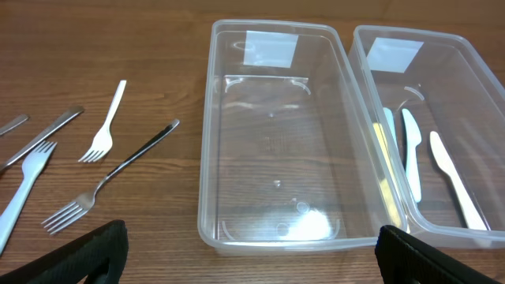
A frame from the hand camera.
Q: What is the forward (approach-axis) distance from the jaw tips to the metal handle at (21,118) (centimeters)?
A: Approximately 26.9 cm.
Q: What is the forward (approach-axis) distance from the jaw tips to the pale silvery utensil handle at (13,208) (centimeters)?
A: Approximately 15.7 cm.
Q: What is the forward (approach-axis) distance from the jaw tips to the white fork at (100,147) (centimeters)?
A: Approximately 23.8 cm.
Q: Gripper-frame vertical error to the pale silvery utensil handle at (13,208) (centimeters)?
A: It's 12.4 cm down in the gripper's frame.
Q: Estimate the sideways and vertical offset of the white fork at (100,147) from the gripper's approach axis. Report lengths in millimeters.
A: The alignment correction needed for the white fork at (100,147) in gripper coordinates is 208 mm to the left and 86 mm down.
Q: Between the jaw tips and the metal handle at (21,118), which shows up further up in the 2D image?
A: In the 2D image, the metal handle at (21,118) appears further up.
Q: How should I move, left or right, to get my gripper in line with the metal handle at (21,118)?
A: Left, no doubt.
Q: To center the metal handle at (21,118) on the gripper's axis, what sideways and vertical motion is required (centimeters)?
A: It's 33.1 cm to the left and 5.7 cm down.
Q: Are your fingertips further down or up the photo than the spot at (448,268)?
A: In the photo, the fingertips appear further up.
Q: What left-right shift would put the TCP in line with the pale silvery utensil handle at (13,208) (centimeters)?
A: From here, 27.5 cm to the left.
